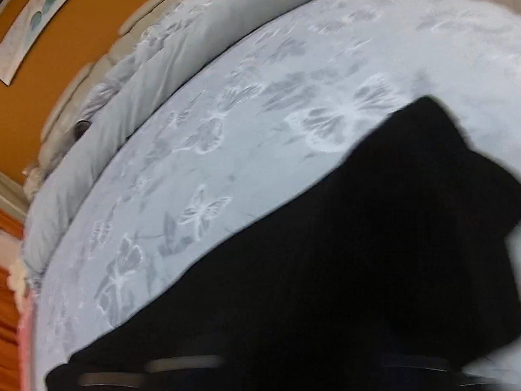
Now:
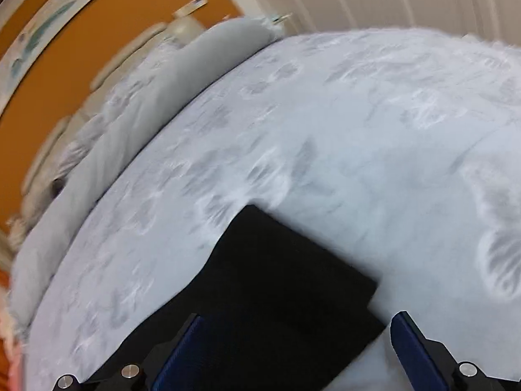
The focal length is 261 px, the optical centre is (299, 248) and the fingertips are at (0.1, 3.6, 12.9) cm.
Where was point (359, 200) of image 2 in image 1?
[489, 129]
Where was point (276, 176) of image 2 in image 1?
[394, 96]
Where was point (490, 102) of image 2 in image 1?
out of view
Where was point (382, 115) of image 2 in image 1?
[487, 66]
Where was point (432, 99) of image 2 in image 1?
out of view
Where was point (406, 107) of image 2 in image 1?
[505, 65]
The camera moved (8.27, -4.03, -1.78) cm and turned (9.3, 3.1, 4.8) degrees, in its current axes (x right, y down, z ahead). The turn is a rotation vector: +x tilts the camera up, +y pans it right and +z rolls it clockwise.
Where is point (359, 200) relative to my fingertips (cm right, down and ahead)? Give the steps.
In image 1: (489, 129)
Lens distortion: too large to triangulate
Depth ≈ 17.3 cm
Right of the camera ≈ 4.1 cm
Down from the camera ≈ -3.3 cm
From the fingertips = (right, down, depth) - fingertips = (4.1, -3.3, 17.3) - (0.1, 3.6, 12.9) = (4.0, -6.9, 4.4) cm
Is that point where the fingertips would close? no
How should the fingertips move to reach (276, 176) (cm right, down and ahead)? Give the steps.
In image 1: (394, 96)
Lens distortion: too large to triangulate
Depth ≈ 22.9 cm
Right of the camera ≈ -2.1 cm
Down from the camera ≈ -6.5 cm
From the fingertips = (right, down, depth) - fingertips = (-2.1, -6.5, 22.9) - (0.1, 3.6, 12.9) = (-2.2, -10.1, 10.0) cm
Is that point where the fingertips would close? no
